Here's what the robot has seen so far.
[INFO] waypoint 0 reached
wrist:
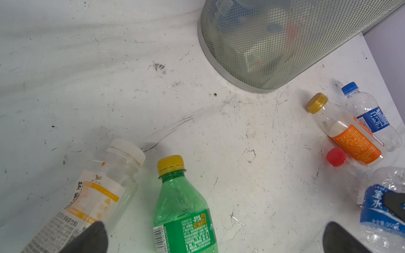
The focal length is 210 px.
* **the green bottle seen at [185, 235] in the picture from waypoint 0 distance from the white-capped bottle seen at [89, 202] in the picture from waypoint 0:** 0.089 meters
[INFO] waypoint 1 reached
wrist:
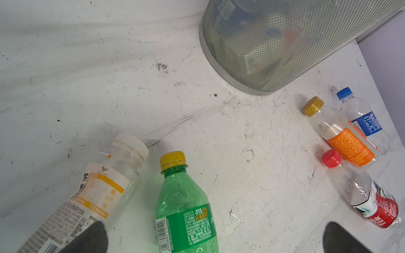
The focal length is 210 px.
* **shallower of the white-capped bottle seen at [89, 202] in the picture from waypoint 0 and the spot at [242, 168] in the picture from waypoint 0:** the white-capped bottle seen at [89, 202] in the picture from waypoint 0
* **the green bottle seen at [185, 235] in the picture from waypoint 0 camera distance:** 0.212 meters
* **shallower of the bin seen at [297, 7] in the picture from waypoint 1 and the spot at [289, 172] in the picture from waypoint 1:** the bin seen at [297, 7] in the picture from waypoint 1
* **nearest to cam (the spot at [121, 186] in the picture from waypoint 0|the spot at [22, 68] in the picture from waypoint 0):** the spot at [121, 186] in the picture from waypoint 0
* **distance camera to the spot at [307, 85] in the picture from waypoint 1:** 0.497 meters
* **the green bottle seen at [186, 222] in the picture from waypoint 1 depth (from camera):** 0.220 meters
